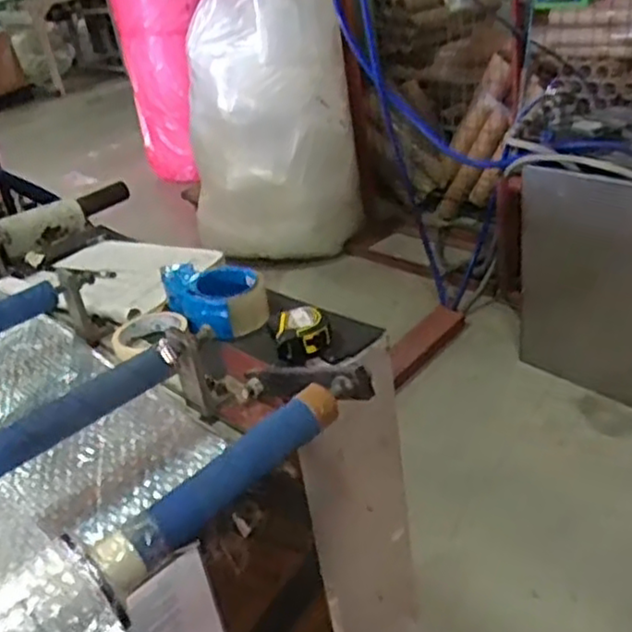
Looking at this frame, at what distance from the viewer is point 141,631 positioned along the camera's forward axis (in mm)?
644

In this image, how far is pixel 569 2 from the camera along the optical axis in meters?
1.90

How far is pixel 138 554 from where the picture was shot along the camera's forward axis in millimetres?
466

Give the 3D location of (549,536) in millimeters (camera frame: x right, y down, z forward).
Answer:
(494, 468, 1491)

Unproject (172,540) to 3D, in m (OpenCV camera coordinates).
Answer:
(-0.101, 0.159, 0.487)

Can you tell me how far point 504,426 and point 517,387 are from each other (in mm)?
143

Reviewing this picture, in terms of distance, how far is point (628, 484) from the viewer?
1.56 meters

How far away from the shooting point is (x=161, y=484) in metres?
0.65

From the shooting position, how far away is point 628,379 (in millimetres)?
2038

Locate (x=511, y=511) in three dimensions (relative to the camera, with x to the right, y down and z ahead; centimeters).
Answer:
(43.2, 43.3, 155.4)

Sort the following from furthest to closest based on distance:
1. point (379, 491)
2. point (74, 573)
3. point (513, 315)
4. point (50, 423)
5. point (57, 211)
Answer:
point (513, 315)
point (57, 211)
point (379, 491)
point (50, 423)
point (74, 573)

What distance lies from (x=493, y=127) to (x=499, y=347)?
2.864 feet

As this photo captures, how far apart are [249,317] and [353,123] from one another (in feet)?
6.91

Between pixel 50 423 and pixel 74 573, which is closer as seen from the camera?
pixel 74 573

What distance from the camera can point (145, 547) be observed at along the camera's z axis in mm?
471

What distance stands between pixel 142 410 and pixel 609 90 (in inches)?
77.14

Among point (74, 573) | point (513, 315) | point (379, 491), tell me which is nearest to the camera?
point (74, 573)

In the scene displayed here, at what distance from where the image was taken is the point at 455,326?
7.068 ft

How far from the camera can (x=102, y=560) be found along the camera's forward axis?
1.496 ft

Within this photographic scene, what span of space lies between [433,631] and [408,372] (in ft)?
2.77

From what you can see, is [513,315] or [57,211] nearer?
[57,211]

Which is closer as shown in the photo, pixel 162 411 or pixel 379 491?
pixel 162 411

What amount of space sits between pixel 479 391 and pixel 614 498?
0.47 metres
